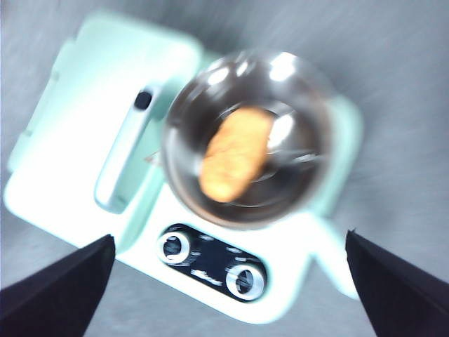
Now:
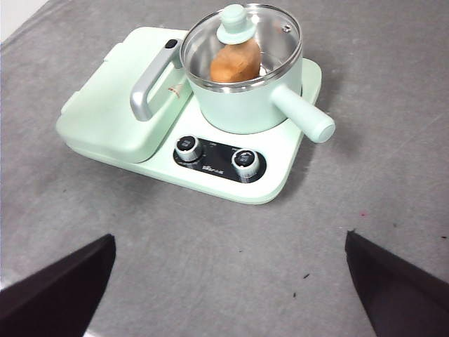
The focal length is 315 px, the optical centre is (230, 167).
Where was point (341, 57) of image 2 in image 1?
[384, 72]
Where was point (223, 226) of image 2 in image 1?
[219, 318]
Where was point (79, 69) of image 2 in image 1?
[22, 47]
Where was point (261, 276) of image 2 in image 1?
out of view
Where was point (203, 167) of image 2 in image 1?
[195, 272]
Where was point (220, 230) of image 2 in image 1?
[216, 322]
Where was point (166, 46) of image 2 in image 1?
[137, 104]
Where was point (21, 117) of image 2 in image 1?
out of view
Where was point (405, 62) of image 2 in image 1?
out of view
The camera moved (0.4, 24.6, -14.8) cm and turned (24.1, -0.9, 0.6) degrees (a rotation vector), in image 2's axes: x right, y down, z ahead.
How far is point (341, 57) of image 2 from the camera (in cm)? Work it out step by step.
Same point in image 1: (384, 72)
Lens distortion: small
Corrected for the turn = (384, 72) rotated by (-24.1, 0.9, -0.6) degrees = (384, 206)
Parallax in y = 206 - 57 = 149 px
Pixels from centre = 206 - 167 = 39 px
Depth = (focal length * move down - pixels from centre * move ahead) / parallax = (315 * 24.6 - 39 * (-14.8)) / 149 = (7749 - (-577.2)) / 149 = 8326.2 / 149 = 55.9 cm
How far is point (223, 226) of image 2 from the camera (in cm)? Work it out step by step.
Same point in image 1: (219, 318)
Lens distortion: small
Corrected for the turn = (219, 318) rotated by (-24.1, 0.9, -0.6) degrees = (224, 539)
Parallax in y = 539 - 226 = 313 px
Pixels from centre = 539 - 167 = 372 px
Depth = (focal length * move down - pixels from centre * move ahead) / parallax = (315 * 24.6 - 372 * (-14.8)) / 313 = (7749 - (-5505.6)) / 313 = 13254.6 / 313 = 42.3 cm
